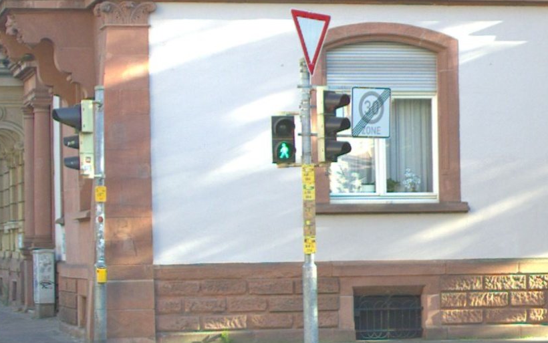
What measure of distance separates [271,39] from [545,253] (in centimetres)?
484

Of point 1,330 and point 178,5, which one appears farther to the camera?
point 1,330

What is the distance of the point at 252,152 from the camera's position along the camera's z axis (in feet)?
102

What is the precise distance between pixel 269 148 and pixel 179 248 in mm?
1818

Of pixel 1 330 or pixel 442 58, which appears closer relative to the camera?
pixel 442 58

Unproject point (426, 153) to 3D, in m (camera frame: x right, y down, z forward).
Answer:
(2.15, -0.26, 32.21)

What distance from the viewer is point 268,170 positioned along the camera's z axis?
31.1 metres

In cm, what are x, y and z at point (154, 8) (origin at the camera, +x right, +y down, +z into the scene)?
(-160, -217, 3087)

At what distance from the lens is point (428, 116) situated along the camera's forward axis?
32203 millimetres

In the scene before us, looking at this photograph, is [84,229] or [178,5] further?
[84,229]

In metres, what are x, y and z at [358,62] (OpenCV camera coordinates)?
(1.17, -1.49, 31.65)

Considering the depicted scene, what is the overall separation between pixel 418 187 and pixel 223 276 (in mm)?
3208

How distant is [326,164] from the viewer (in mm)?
31332

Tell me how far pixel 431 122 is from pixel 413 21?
1533mm

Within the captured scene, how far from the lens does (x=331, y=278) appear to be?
25925 mm

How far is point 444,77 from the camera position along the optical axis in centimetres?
3186

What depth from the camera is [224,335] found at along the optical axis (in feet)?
101

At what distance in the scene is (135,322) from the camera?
1204 inches

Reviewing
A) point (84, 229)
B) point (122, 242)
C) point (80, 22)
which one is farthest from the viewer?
point (84, 229)

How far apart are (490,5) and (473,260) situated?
3524 mm

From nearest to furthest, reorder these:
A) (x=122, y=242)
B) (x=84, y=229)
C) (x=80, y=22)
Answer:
(x=122, y=242), (x=80, y=22), (x=84, y=229)

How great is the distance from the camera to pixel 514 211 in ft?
104

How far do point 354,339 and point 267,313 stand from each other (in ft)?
4.06
